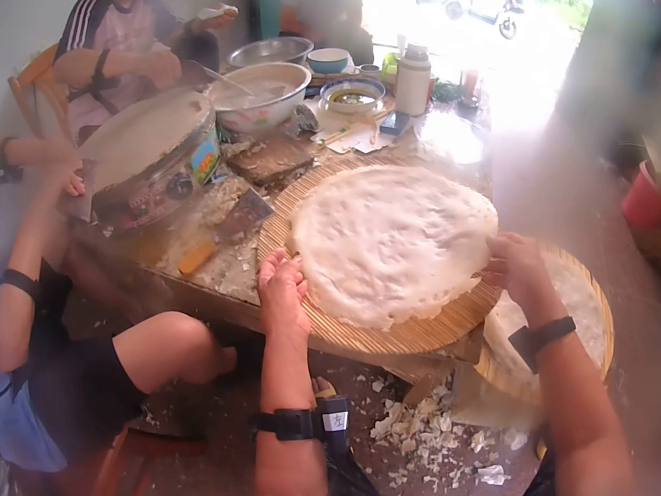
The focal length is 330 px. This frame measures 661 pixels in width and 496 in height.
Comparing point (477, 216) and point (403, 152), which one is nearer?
point (477, 216)

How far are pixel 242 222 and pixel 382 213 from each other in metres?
0.252

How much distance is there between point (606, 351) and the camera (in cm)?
53.4

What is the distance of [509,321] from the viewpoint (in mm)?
600

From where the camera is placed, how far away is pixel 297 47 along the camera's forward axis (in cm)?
96.7

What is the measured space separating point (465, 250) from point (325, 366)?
22.06 inches

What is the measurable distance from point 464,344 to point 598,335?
44.0 cm

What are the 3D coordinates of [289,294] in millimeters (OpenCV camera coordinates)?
(-48, 53, 378)

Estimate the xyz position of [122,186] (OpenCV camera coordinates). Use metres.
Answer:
(-0.380, -0.113, 0.495)

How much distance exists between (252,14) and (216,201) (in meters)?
1.760

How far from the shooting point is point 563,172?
1.422 metres

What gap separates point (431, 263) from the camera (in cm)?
48.2

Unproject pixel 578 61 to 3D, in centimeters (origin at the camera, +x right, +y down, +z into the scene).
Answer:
(154.2, -129.0, 141.0)

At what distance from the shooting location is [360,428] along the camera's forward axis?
30.16 inches

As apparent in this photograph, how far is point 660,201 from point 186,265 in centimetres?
185.6

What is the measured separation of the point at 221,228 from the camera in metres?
0.581

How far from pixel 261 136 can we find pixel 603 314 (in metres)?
0.955

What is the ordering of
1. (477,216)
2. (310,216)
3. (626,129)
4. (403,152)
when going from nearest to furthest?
(477,216)
(310,216)
(403,152)
(626,129)

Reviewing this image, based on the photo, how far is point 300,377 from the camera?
0.362 metres

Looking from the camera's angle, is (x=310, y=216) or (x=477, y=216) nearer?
(x=477, y=216)

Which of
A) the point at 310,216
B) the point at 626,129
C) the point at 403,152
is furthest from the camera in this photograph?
the point at 626,129

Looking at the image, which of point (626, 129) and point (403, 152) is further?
point (626, 129)

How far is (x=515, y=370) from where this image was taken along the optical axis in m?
0.551
